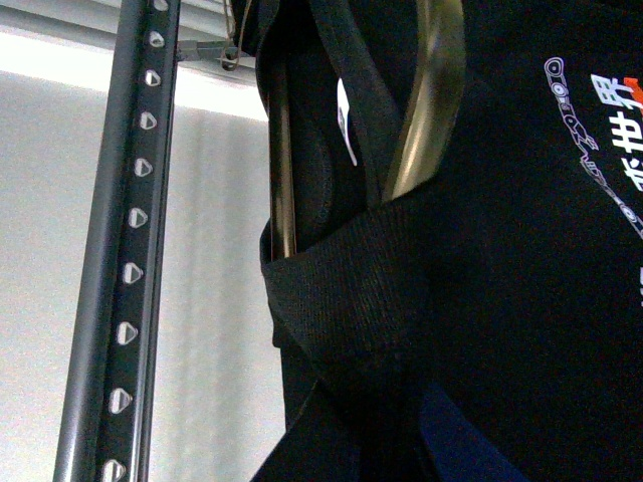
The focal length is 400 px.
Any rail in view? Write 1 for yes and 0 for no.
1

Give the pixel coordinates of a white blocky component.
no white blocky component in this image

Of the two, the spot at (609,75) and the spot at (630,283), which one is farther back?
spot at (609,75)

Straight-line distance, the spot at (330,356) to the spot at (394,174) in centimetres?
3.5

